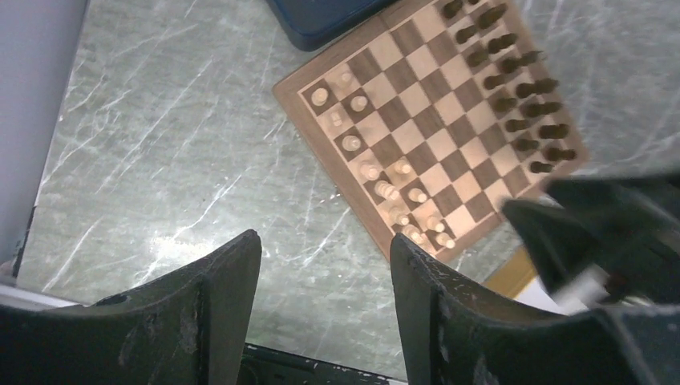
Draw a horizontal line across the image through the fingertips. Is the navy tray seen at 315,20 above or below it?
In the image, the navy tray seen at 315,20 is above the fingertips.
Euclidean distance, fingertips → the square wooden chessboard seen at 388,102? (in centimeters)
Looks like 27.8 centimetres.
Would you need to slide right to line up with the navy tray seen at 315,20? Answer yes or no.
no
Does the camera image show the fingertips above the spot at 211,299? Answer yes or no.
Yes.
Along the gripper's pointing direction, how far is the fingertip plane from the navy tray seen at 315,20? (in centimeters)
About 27.0 centimetres, forward only.
